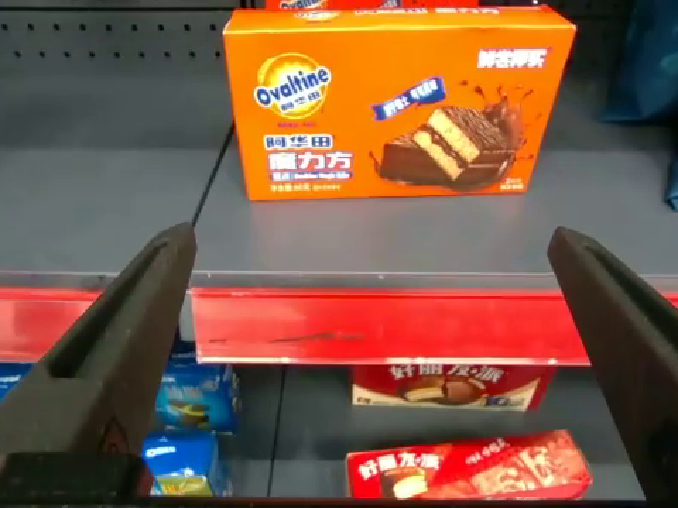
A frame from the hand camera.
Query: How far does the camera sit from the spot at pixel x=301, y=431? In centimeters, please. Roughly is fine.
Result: Close to 58 centimeters.
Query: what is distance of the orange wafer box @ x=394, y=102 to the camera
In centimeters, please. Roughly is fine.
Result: Maybe 30 centimeters.
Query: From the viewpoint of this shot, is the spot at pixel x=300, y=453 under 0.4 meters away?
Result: no
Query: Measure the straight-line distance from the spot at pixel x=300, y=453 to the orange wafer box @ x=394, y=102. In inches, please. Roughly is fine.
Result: I get 17 inches.
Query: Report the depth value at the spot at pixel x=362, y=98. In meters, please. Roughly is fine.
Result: Approximately 0.30 meters.
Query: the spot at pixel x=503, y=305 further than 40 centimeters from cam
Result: no
